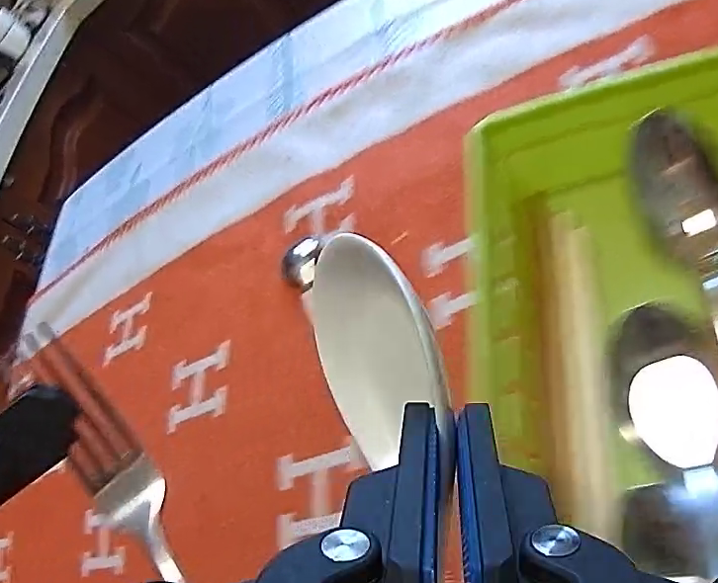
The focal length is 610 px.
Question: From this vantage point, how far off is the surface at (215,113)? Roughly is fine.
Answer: 0.50 m

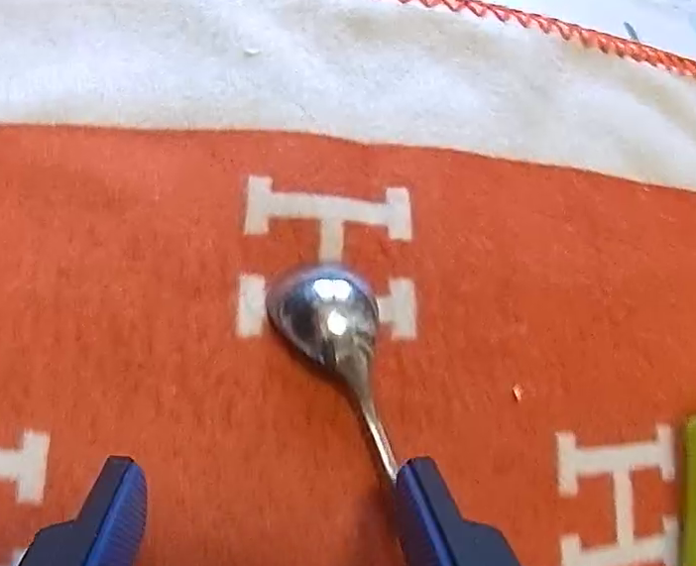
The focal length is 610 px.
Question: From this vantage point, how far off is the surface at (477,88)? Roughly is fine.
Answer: 0.20 m

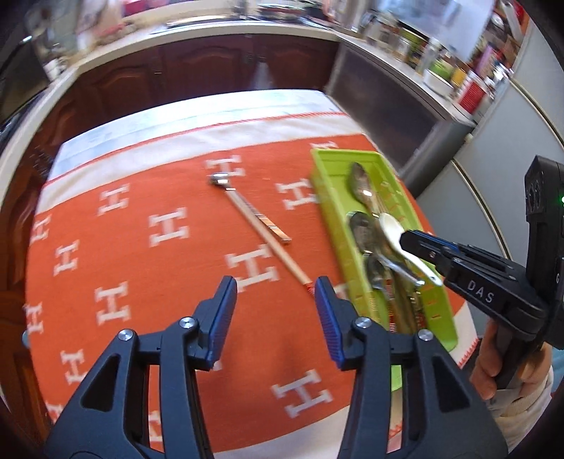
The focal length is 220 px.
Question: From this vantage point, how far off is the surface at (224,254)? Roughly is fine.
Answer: 0.24 m

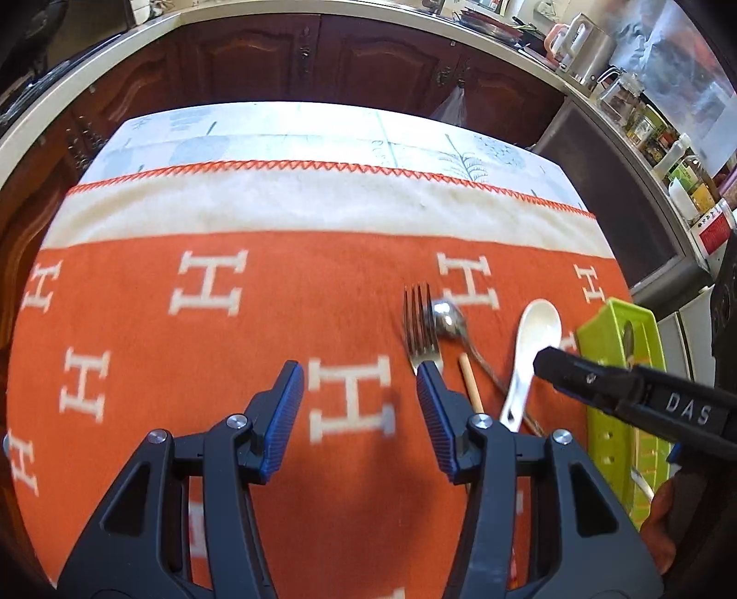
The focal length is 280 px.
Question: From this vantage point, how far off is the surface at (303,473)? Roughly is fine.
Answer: 0.12 m

